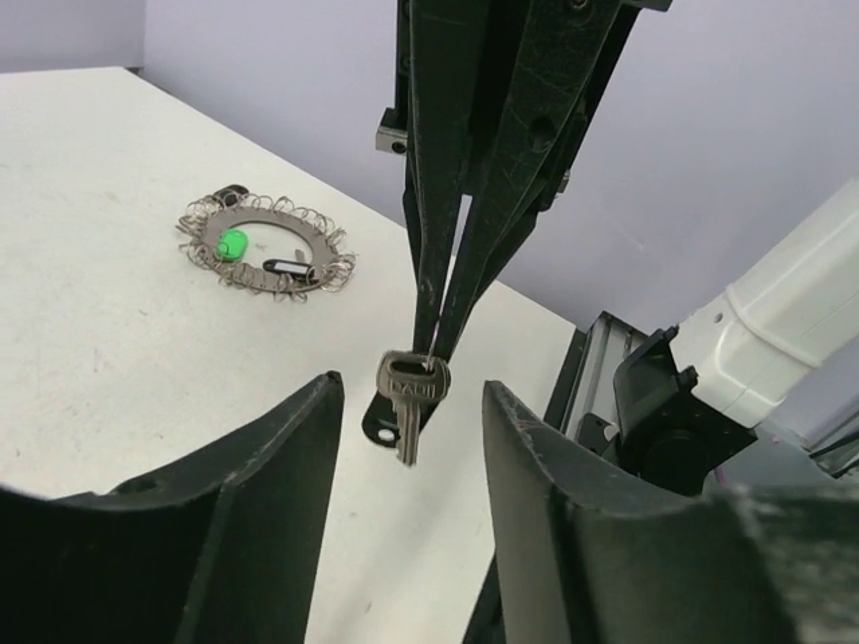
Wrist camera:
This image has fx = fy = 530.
Swiping the green key at (234, 240) toward the gripper: left or right, from the camera's view?

right

Which is safer from a crop that removes the bottom part of the photo, the green key at (234, 240) or the small silver key at (412, 385)?

the green key

Which side of the green key at (234, 240) is the inner side, facing the small silver key at (412, 385), in the image, right or left?

right

